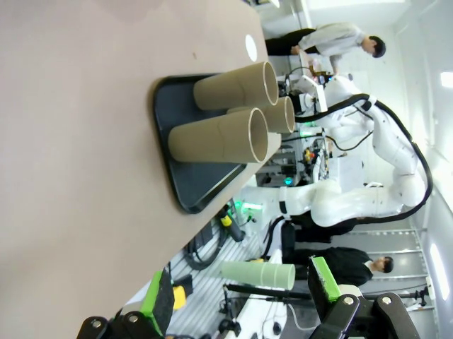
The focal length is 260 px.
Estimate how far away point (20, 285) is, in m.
0.198
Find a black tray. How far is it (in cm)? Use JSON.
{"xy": [197, 181], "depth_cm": 51.6}
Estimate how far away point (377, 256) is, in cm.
332.2
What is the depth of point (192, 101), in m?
0.507
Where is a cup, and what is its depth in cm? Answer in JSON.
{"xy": [249, 86], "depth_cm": 44.4}
